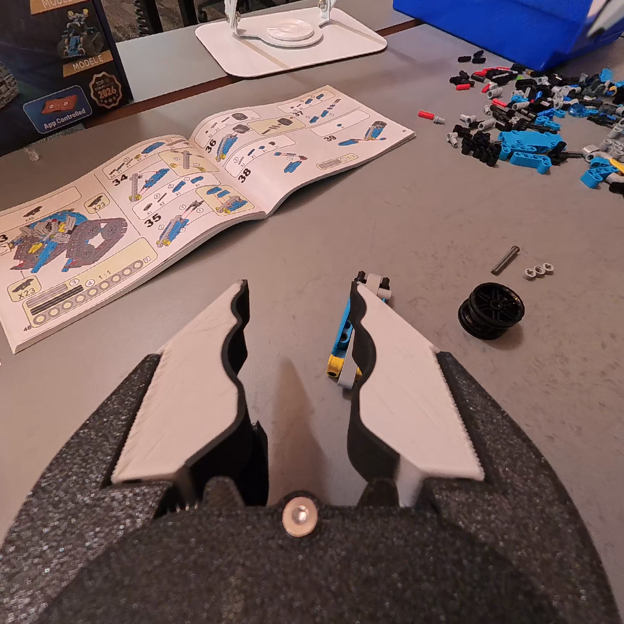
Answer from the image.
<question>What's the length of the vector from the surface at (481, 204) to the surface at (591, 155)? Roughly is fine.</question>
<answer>about 5 inches</answer>
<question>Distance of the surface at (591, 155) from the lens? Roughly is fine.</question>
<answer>about 12 inches</answer>
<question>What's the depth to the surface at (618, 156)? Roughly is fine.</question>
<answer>about 12 inches</answer>
